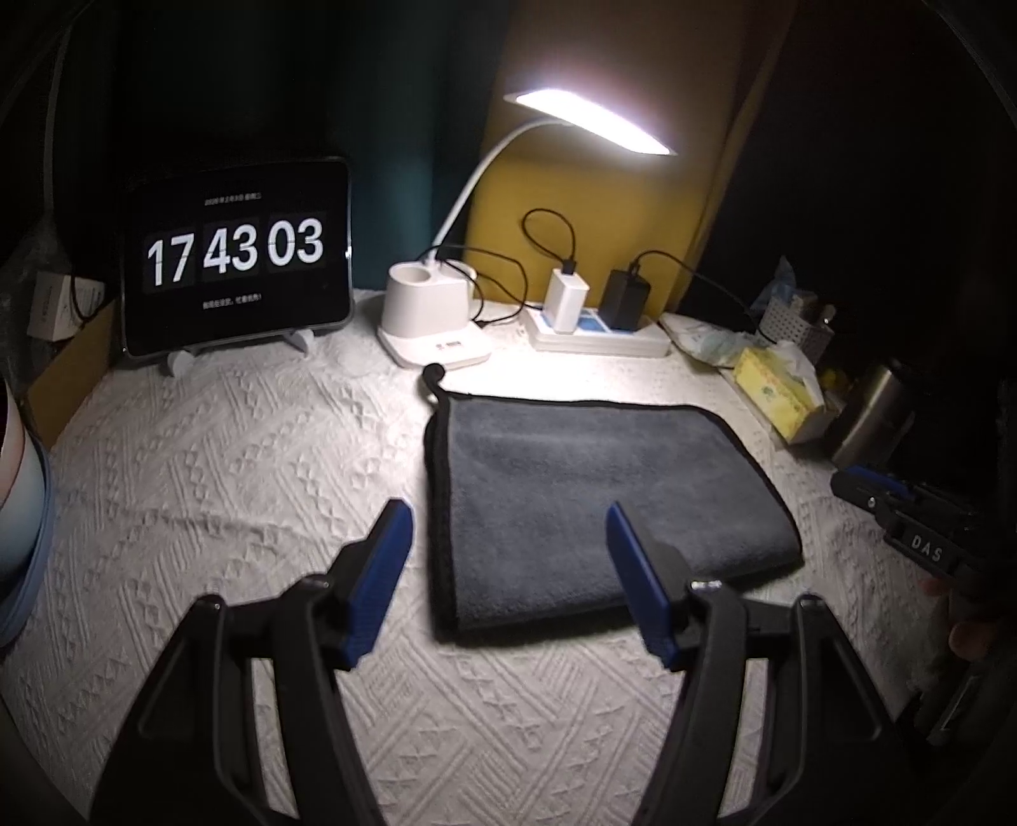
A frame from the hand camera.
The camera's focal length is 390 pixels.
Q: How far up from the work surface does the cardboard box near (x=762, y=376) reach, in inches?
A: It stands 3.0 inches high.
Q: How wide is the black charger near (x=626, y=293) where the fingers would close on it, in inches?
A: 2.1 inches, roughly.
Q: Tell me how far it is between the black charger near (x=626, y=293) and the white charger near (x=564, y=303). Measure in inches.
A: I get 3.3 inches.
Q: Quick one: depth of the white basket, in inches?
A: 19.5 inches from the camera.
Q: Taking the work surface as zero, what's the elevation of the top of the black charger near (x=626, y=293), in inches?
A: Its top is 3.6 inches up.
